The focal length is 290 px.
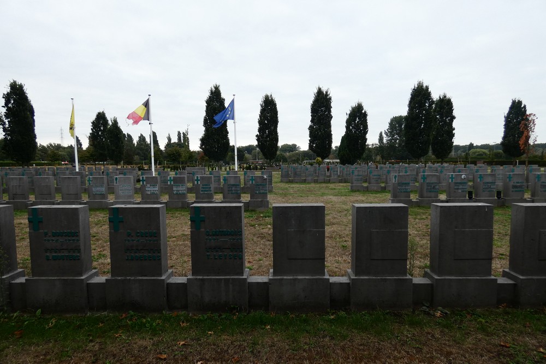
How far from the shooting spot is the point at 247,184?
18266mm

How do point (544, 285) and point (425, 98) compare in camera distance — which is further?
point (425, 98)

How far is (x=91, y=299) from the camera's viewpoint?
3.91 m

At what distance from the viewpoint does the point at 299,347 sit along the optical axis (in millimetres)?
3012

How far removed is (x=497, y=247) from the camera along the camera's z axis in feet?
21.2

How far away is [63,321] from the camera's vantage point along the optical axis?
358cm

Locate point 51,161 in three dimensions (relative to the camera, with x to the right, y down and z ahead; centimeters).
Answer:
(-4123, -385, 5344)

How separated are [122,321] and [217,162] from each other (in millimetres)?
49975

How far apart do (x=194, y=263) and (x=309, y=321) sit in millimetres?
1660

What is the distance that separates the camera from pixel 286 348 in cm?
300

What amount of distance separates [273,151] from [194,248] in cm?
4738

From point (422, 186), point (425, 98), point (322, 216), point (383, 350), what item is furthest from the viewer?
point (425, 98)

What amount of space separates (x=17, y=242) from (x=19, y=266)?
237cm

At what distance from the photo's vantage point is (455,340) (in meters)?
3.08

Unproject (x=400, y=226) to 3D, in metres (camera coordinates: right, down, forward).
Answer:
(1.66, 0.58, 3.75)

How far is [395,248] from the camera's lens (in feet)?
12.4

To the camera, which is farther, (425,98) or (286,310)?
(425,98)

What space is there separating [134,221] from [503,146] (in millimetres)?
61813

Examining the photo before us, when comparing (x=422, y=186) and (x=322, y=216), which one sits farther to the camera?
(x=422, y=186)

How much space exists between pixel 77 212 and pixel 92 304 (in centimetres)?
127

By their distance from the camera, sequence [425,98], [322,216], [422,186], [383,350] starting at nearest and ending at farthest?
[383,350] → [322,216] → [422,186] → [425,98]

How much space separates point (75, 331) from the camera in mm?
3373

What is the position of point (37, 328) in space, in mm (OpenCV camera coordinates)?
(-2793, 1741, 3410)
